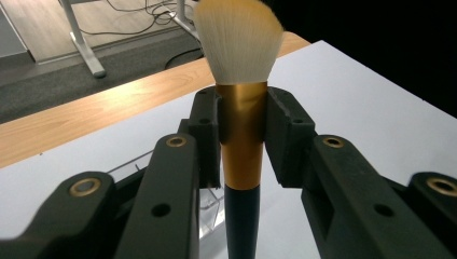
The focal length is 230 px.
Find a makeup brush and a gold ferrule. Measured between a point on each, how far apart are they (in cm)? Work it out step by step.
Makeup brush: pixel (238, 27), depth: about 9.3 cm
Gold ferrule: pixel (243, 103), depth: about 10.2 cm
Gap in the image plane: about 2.9 cm
Depth gap = 10.2 - 9.3 = 0.9 cm
Straight-line distance = sqrt(gap in the image plane^2 + depth gap^2) = sqrt(2.9^2 + 0.9^2) = 3.0 cm
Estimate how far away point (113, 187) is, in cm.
6.4
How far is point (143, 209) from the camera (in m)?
0.054
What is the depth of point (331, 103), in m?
0.419
